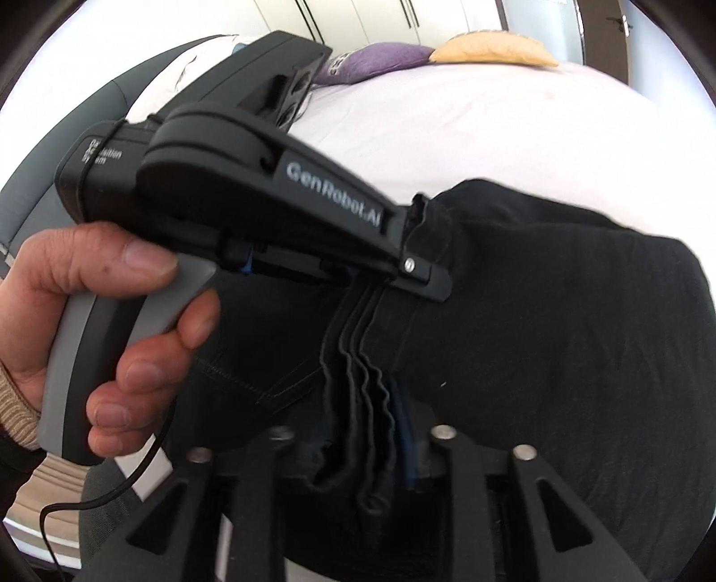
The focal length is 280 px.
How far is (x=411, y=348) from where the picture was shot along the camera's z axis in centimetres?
14.5

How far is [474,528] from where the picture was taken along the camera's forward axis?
4.1cm

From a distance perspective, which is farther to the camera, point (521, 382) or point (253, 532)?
point (521, 382)

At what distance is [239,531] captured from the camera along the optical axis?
0.134ft

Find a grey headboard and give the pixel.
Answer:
(63,146)

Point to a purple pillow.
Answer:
(381, 58)

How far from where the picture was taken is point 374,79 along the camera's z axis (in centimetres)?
59.6

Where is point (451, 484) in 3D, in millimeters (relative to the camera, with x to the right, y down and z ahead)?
(24, 45, 57)

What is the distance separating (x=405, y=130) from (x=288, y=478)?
460mm

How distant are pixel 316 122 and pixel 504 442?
25.58 inches

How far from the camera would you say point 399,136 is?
0.364 m

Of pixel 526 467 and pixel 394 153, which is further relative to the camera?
pixel 394 153

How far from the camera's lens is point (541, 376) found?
11.6 cm

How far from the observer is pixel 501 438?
0.112 metres

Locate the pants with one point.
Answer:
[559,323]

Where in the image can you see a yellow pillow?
[497, 49]

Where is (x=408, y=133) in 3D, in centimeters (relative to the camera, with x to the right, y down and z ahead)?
(8.0, -27.1, 36.4)

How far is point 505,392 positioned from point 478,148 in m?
0.318

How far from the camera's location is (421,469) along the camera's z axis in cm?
6.9

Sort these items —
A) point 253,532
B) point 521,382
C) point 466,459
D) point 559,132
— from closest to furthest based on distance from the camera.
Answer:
point 253,532, point 466,459, point 521,382, point 559,132
